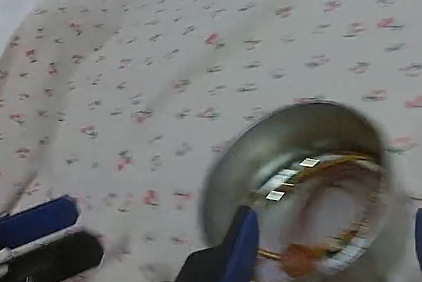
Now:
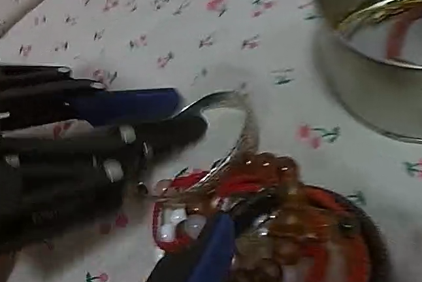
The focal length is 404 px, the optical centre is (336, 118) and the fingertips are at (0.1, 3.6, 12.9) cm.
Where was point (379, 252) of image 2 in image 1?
out of view
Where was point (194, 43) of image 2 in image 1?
[140, 240]
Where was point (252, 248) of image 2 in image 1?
out of view
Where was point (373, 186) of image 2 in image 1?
out of view
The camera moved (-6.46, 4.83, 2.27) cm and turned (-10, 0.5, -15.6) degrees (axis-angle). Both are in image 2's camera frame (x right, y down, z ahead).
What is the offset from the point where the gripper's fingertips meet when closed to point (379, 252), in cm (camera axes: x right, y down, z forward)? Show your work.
Same point in image 1: out of view, so can't triangulate
Estimated depth ≈ 14.3 cm
Right of the camera ≈ 1.6 cm
Down from the camera ≈ 5.0 cm
Offset = (right, down, depth) − fingertips = (1.6, 5.0, 14.3) − (0.1, 3.6, 12.9) = (1.5, 1.4, 1.4) cm
If I closed now, would that point be between the fingertips? maybe
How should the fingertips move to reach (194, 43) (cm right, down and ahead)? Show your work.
Same point in image 1: (140, 240)
Lens distortion: too large to triangulate
Estimated depth ≈ 23.1 cm
Right of the camera ≈ -8.6 cm
Down from the camera ≈ -4.5 cm
Offset = (right, down, depth) − fingertips = (-8.6, -4.5, 23.1) − (0.1, 3.6, 12.9) = (-8.7, -8.1, 10.2) cm
If I closed now, would that point be between the fingertips? no
